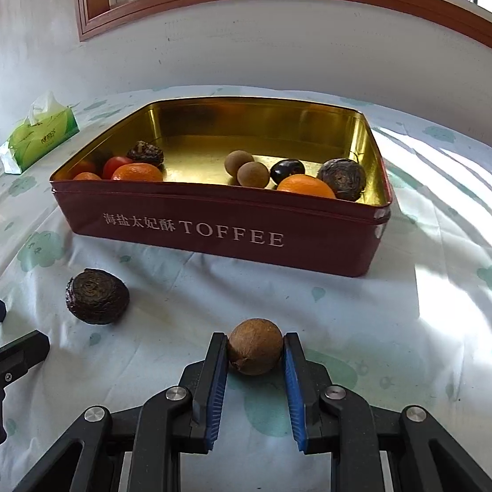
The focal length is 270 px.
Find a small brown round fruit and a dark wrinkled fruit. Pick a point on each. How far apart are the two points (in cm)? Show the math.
Small brown round fruit: at (255, 346), depth ≈ 10.7 cm
Dark wrinkled fruit: at (97, 297), depth ≈ 12.7 cm
Difference across the image ≈ 8.5 cm
Depth difference = 12.7 - 10.7 = 2.0 cm
Total distance = sqrt(difference across the image^2 + depth difference^2) = sqrt(8.5^2 + 2.0^2) = 8.7 cm
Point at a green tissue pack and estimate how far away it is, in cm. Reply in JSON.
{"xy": [40, 133], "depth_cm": 28.7}
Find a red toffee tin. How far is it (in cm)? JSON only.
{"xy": [212, 237], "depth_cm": 15.7}
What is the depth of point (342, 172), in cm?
18.2
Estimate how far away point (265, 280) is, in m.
0.155
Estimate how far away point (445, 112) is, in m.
0.414
